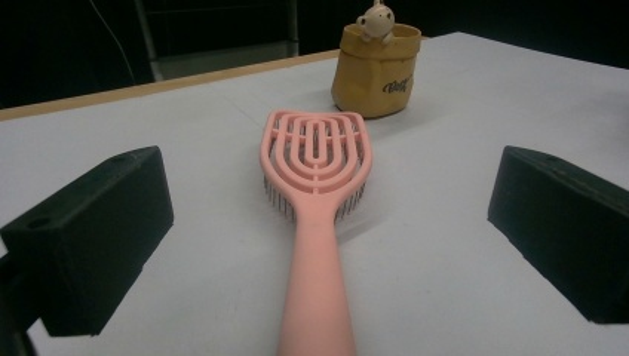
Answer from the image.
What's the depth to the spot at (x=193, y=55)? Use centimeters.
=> 165.6
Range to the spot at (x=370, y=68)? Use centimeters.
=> 29.8
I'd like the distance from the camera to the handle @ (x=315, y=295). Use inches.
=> 4.9
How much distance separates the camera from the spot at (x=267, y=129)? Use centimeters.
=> 22.5
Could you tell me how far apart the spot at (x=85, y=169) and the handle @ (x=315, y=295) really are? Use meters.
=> 0.220
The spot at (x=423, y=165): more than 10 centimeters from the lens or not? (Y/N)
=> Y
